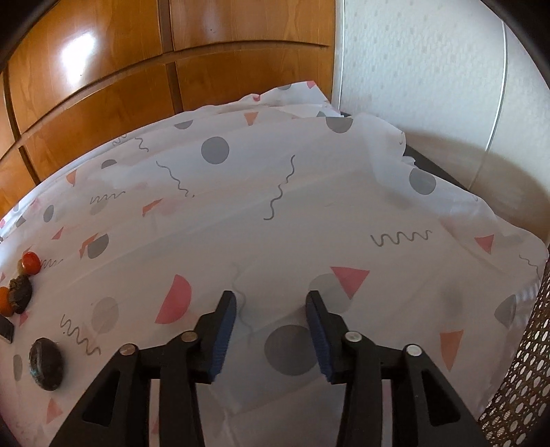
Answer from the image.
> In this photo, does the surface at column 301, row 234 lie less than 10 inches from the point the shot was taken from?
Yes
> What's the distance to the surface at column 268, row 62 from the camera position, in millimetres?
337
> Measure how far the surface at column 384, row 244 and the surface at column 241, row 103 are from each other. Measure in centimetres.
35.9
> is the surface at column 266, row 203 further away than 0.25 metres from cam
No
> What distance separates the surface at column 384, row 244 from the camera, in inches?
5.9
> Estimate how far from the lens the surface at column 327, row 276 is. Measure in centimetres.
13.6
